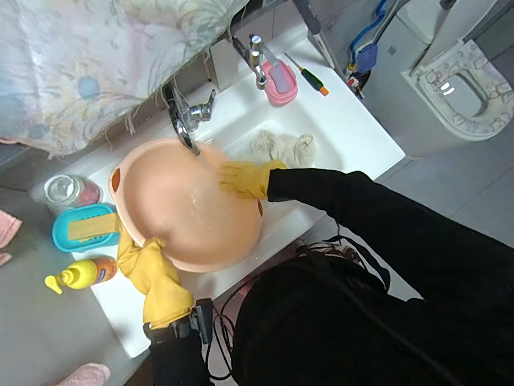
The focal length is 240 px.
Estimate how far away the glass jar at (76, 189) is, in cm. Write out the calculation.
Opposite edges: (44, 191), (101, 191)
True span across the line of sight ~ 14.6 cm
Apparent span = 101 - 44 = 57 px
Distance from the camera = focal length * true span / apparent span = 240 * 14.6 / 57 = 61.5 cm
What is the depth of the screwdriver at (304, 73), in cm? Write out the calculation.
Opposite edges: (285, 52), (327, 95)
True span across the line of sight ~ 18.2 cm
Apparent span = sqrt((327 - 285)**2 + (95 - 52)**2) = 60 px
Distance from the camera = focal length * true span / apparent span = 240 * 18.2 / 60 = 72.8 cm
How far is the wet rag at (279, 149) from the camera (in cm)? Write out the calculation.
Opposite edges: (250, 146), (315, 152)
True span across the line of sight ~ 21.6 cm
Apparent span = sqrt((315 - 250)**2 + (152 - 146)**2) = 65 px
Distance from the camera = focal length * true span / apparent span = 240 * 21.6 / 65 = 79.8 cm
